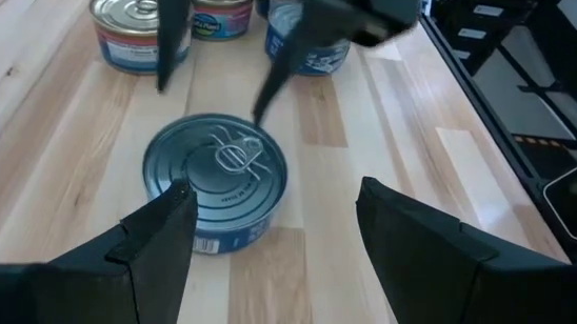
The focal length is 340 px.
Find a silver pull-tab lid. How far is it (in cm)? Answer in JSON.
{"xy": [221, 160], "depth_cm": 19.9}
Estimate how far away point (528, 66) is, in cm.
210.1
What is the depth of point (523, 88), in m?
1.94
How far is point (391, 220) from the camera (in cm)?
8.4
